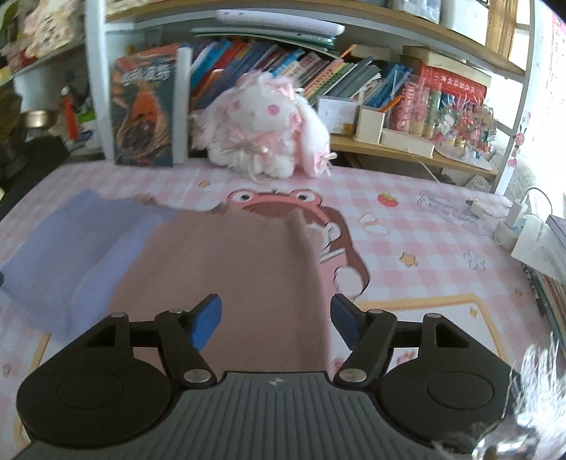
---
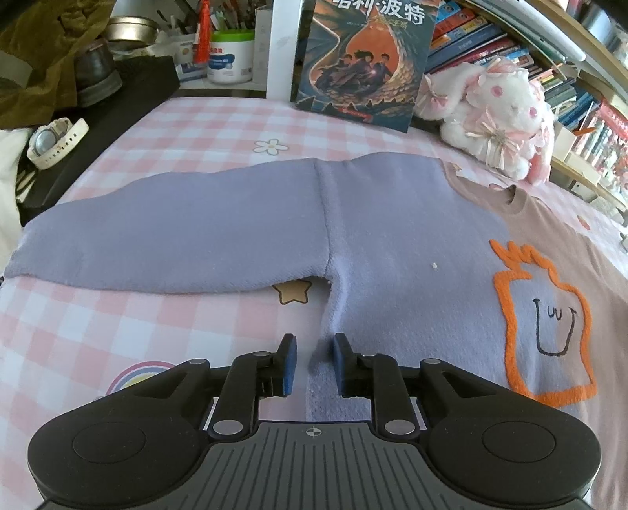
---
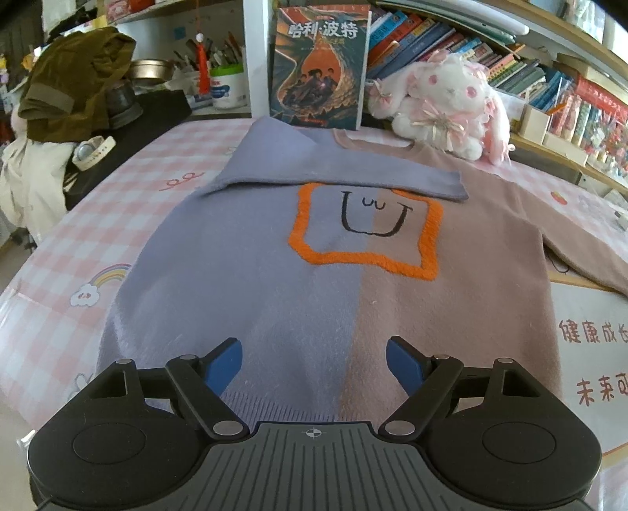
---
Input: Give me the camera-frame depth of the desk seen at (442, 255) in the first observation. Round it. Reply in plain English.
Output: It's roughly 32 cm from the lens.
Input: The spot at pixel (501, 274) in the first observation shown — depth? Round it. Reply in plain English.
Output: Estimated at 30 cm.
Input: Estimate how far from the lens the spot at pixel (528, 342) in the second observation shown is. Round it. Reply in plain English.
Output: Looks like 18 cm.
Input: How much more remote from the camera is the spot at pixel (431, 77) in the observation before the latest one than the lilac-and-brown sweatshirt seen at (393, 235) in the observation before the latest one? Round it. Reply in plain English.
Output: Roughly 13 cm farther from the camera.
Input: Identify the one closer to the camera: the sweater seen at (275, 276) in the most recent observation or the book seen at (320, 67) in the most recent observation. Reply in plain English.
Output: The sweater, it seems.
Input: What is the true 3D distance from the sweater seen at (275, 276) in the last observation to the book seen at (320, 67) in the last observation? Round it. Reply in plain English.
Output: They're about 39 cm apart.
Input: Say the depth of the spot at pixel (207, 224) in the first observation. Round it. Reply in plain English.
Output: Roughly 31 cm from the viewpoint.
